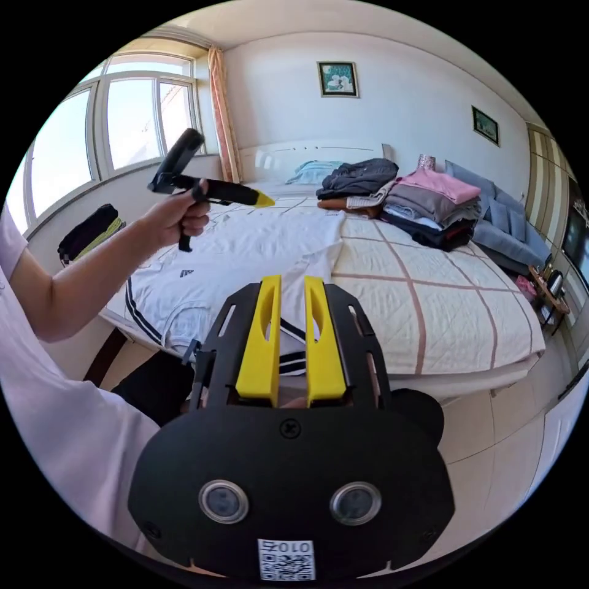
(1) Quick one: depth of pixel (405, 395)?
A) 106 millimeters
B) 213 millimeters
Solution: B
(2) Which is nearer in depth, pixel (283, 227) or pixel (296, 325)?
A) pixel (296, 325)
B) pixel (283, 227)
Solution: A
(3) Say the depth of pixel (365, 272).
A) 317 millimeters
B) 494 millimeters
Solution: A
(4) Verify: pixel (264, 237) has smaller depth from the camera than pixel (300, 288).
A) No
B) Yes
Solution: A
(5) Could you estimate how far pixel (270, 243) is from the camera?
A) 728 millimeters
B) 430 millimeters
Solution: B
